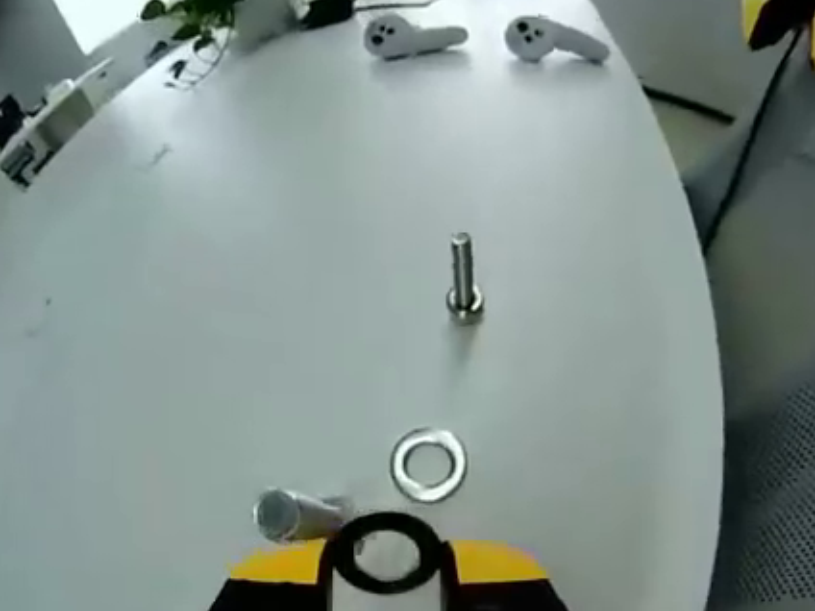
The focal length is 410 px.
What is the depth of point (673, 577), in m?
0.140
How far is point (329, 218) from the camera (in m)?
0.284
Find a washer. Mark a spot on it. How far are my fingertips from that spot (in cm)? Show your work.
Where the fingertips would meet: pixel (371, 519), depth ≈ 12.4 cm
Washer: pixel (423, 437), depth ≈ 20.0 cm
Forward = object depth - fingertip depth = 20.0 - 12.4 = 7.6 cm
Right of the fingertips ≈ 2.4 cm
Down from the fingertips ≈ -1.3 cm
Distance = √(forward² + right² + down²) = √(7.6² + 2.4² + (-1.3)²) = 8.1 cm
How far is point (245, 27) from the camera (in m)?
0.599
